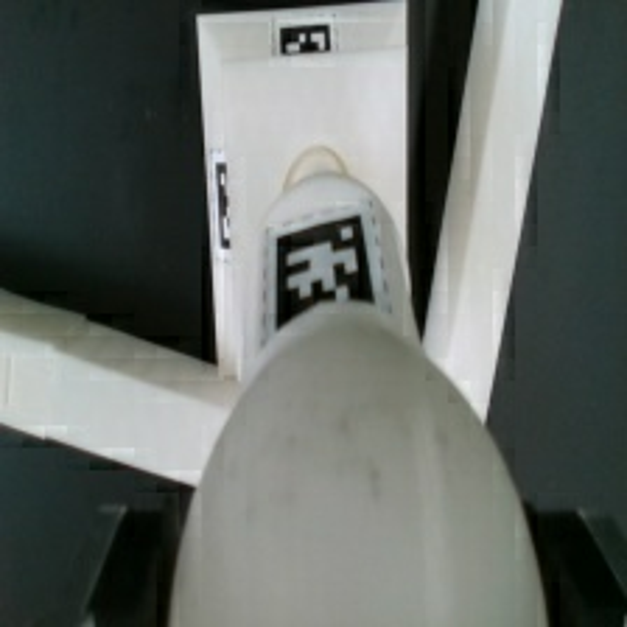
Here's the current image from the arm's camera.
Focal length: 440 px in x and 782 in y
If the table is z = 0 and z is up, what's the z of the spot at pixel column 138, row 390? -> 30 millimetres
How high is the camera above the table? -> 201 millimetres
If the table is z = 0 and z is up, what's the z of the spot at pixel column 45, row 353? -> 31 millimetres
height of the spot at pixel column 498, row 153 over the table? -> 30 millimetres
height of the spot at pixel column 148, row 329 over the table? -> 0 millimetres
